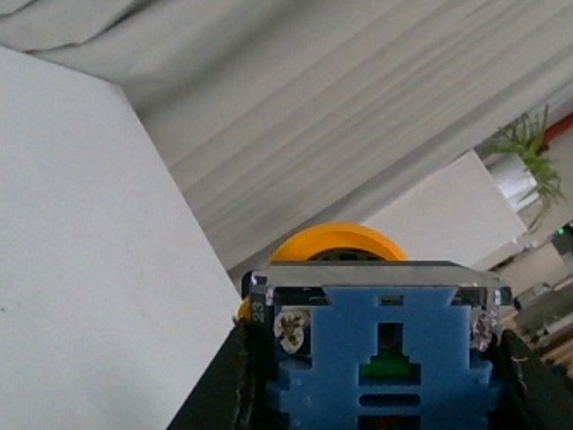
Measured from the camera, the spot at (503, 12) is 49.7 in away.
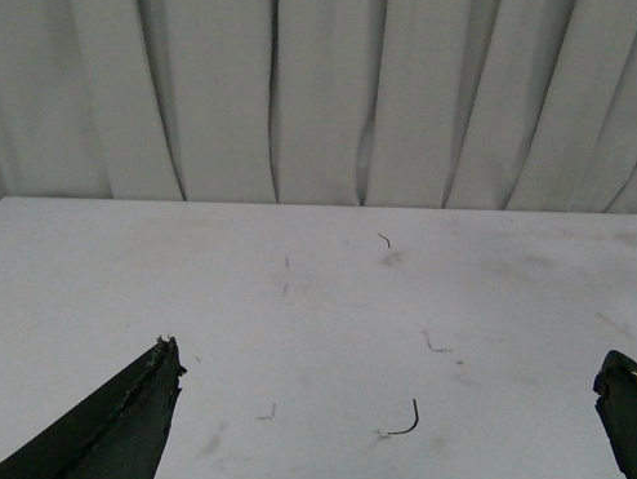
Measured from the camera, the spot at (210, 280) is 21.6 in away.
